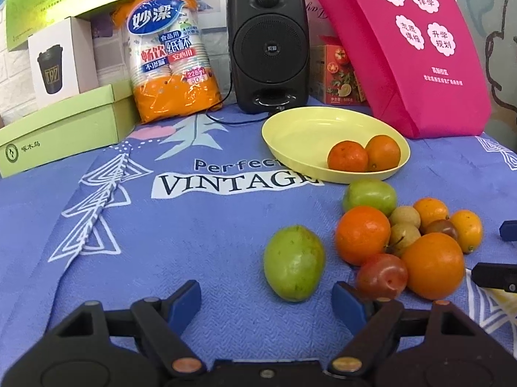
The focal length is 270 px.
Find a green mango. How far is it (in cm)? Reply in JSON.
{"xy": [294, 263], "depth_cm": 15.1}
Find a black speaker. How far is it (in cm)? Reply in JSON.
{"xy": [269, 45], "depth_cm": 36.1}
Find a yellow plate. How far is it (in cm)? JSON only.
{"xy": [303, 135], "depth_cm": 34.7}
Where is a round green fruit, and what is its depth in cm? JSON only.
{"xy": [370, 197], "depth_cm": 20.2}
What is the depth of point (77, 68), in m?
0.32
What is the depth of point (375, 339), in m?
0.07
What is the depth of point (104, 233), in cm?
20.7
